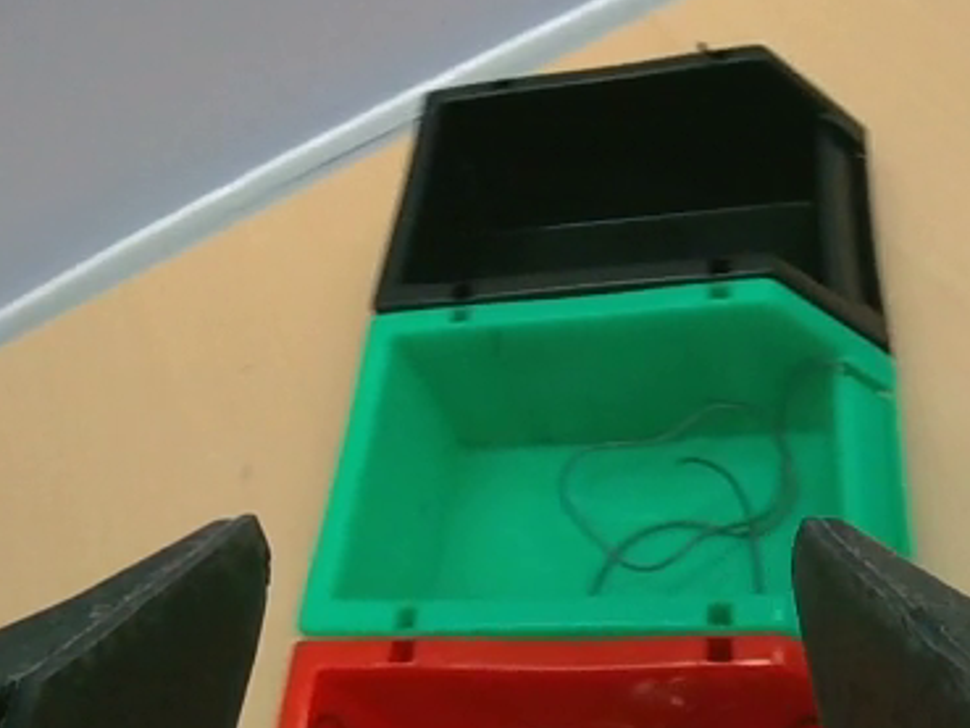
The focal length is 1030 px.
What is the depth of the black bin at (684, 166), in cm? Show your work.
Real size ≈ 17.8 cm
Edges: (411, 169), (868, 200)
Apparent size = sqrt((868 - 411)^2 + (200 - 169)^2) = 458 px
Distance from the camera = focal length * real size / apparent size = 1030 * 17.8 / 458 = 40.0 cm
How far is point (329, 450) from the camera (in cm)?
43.4
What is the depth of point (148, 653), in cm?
11.1
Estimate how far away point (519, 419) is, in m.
0.390
